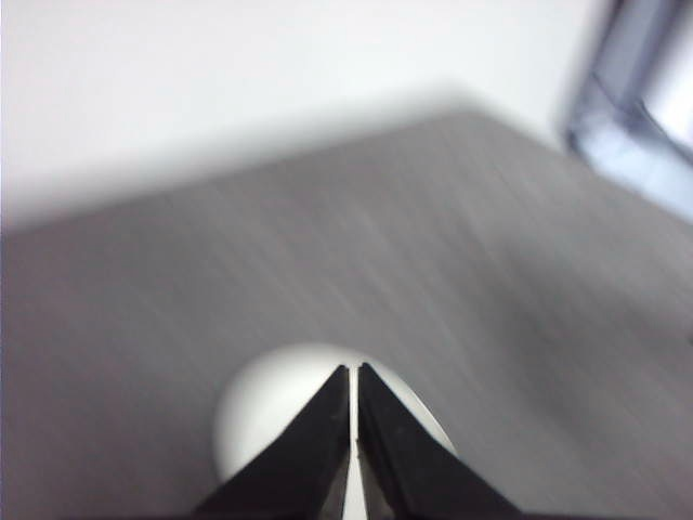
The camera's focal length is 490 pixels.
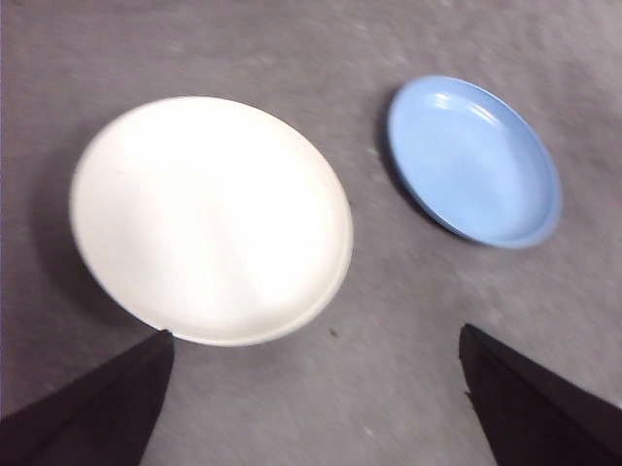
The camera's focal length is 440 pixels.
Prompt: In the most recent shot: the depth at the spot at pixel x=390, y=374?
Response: roughly 34.9 centimeters

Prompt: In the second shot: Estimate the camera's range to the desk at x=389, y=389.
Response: roughly 34.4 centimeters

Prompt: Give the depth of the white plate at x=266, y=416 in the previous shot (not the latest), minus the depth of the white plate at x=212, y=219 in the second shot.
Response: 13.3 centimeters

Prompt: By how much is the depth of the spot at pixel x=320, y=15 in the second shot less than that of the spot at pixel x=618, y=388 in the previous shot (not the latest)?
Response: 8.0 centimeters

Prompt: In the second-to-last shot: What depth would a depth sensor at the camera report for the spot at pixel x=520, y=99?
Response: roughly 119.5 centimeters

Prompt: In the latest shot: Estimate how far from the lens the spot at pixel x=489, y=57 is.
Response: roughly 58.8 centimeters

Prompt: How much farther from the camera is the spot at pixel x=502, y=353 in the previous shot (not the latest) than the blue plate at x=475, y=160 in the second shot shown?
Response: 11.1 centimeters

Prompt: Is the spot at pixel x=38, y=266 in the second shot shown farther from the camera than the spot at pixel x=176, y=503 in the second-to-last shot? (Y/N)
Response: N

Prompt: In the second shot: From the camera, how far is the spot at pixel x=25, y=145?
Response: roughly 32.3 centimeters

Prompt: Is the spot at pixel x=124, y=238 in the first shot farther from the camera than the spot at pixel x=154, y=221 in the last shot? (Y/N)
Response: Y

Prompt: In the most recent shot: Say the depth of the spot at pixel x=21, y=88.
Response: roughly 34.0 centimeters

